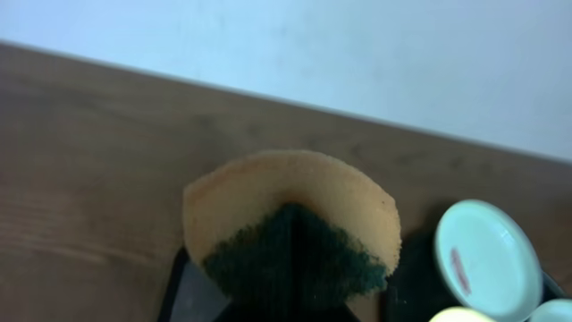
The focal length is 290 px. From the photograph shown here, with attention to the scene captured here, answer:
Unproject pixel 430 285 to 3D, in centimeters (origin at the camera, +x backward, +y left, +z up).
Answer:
(-43.6, -21.5, -18.8)

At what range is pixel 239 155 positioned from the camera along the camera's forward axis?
0.493 metres

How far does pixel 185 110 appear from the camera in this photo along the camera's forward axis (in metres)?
0.520

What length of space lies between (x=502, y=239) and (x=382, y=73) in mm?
357

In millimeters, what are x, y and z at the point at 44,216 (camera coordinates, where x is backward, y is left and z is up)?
(-355, 302, -69)

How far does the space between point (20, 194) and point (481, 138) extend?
0.872 metres

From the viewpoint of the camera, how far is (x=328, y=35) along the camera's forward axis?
486 millimetres

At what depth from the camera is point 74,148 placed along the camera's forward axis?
420mm

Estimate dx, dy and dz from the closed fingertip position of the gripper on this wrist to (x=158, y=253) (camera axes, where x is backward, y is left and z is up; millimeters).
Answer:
(-271, 163, -83)

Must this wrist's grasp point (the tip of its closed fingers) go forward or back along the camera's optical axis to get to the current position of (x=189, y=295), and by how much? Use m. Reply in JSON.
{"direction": "forward", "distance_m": 0.249}

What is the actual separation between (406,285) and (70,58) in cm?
68.2

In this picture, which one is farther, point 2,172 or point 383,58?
point 383,58

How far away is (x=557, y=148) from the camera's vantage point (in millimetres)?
725

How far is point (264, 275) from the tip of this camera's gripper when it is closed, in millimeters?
34

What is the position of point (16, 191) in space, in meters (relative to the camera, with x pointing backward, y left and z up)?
(-0.364, 0.345, -0.039)

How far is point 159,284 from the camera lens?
346 mm

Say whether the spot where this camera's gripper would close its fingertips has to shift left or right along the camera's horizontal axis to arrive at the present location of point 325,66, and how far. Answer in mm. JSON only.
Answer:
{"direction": "right", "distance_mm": 70}

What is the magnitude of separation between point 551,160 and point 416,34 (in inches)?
23.16

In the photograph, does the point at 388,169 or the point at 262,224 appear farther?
the point at 388,169

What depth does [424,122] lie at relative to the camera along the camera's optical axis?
2.118ft

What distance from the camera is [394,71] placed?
54.1cm

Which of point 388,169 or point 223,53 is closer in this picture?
point 223,53

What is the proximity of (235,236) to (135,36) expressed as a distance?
539 mm

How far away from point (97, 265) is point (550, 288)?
0.685 meters

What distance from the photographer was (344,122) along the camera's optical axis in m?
0.618

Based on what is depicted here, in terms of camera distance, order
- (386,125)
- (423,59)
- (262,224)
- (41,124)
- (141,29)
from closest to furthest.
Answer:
(262,224)
(41,124)
(141,29)
(423,59)
(386,125)

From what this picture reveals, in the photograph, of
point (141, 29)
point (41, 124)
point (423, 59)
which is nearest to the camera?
point (41, 124)
